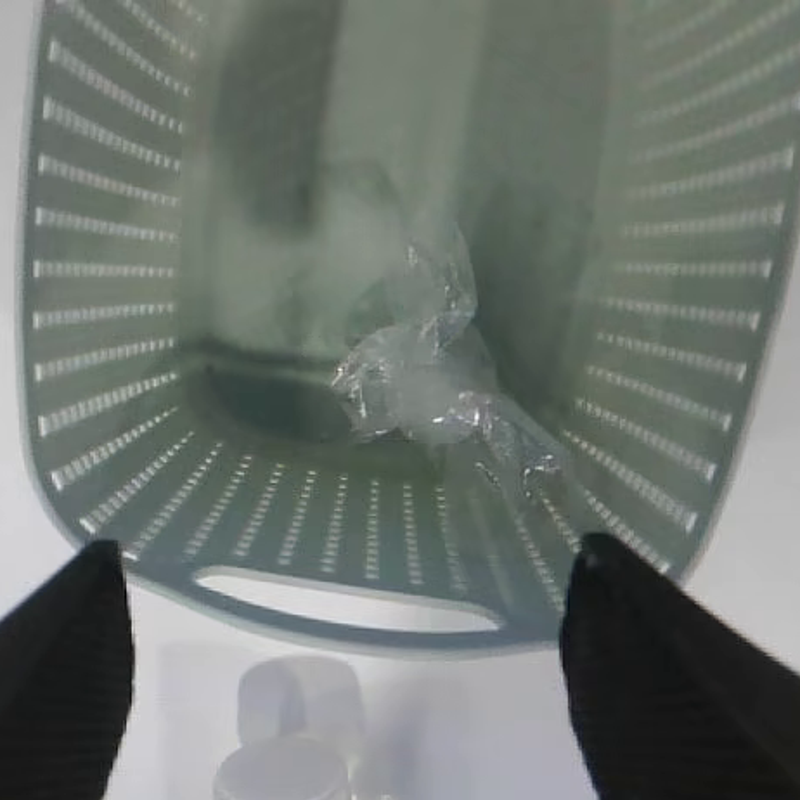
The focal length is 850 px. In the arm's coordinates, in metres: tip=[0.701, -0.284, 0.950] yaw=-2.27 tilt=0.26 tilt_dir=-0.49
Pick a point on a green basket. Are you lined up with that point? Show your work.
Green basket: at (314, 520)
Spot straight below the gripper: (360, 388)
Gap right in the picture ≈ -0.012 m
Gap up in the picture ≈ -0.030 m
Picture right, in the arm's axes = (cos(yaw), sin(yaw)) = (cos(-2.27), sin(-2.27)) = (-0.644, -0.765)
Picture up, in the arm's axes = (-sin(yaw), cos(yaw)) = (0.765, -0.644)
Move = gap right * picture right + gap up * picture up = -0.012 * (-0.644, -0.765) + (-0.030) * (0.765, -0.644) = (-0.015, 0.029) m
Goal = tip + move = (0.701, -0.284) + (-0.015, 0.029) = (0.686, -0.255) m
Length of the move = sqrt((-0.015)^2 + 0.029^2) = 0.033 m
Lined up (within 0.02 m)? 0.033 >= 0.02, so no
